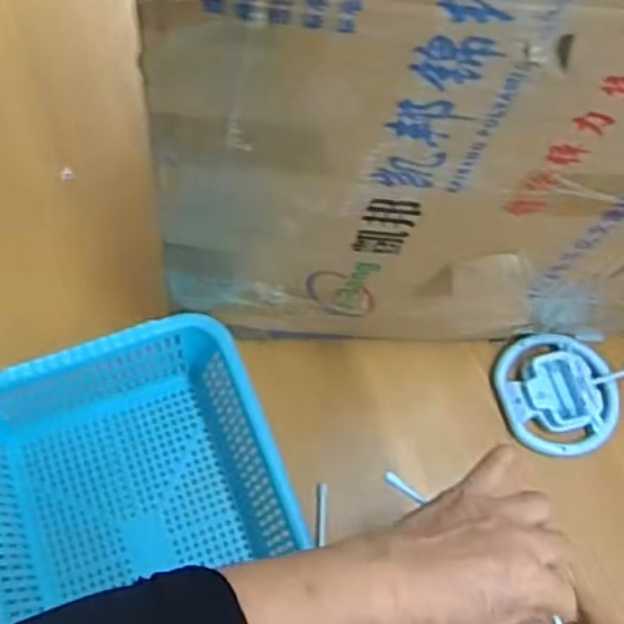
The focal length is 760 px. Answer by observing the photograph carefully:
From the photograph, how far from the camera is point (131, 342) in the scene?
22.46 inches

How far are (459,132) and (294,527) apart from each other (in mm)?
309

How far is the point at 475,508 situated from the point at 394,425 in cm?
20.6

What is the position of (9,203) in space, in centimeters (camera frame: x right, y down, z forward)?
(-28.1, -10.1, 68.8)

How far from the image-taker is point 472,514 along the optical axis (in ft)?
1.465

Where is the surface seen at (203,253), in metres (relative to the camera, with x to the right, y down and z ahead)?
(-0.072, -0.039, 0.496)

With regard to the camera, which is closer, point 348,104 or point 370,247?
point 348,104

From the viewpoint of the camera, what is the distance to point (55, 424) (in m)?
0.599

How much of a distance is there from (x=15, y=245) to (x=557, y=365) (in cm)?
49.3

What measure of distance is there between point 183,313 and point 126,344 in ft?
0.164

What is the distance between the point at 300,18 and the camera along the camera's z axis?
0.972 feet

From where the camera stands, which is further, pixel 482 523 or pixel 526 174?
pixel 482 523

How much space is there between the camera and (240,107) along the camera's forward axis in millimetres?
348

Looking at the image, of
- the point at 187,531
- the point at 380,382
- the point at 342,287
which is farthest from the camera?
the point at 380,382

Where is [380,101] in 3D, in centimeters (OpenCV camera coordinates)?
(2.9, -9.3, 33.8)

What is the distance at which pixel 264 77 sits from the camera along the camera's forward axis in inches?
12.83

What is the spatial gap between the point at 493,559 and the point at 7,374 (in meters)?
0.361

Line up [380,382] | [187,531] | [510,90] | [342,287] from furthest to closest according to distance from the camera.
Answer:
1. [380,382]
2. [187,531]
3. [342,287]
4. [510,90]

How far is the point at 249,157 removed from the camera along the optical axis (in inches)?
15.25

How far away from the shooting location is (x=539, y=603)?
433 millimetres

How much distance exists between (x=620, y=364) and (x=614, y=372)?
15 millimetres

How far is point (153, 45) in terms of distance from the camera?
0.317m

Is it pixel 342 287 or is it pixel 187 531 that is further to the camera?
pixel 187 531
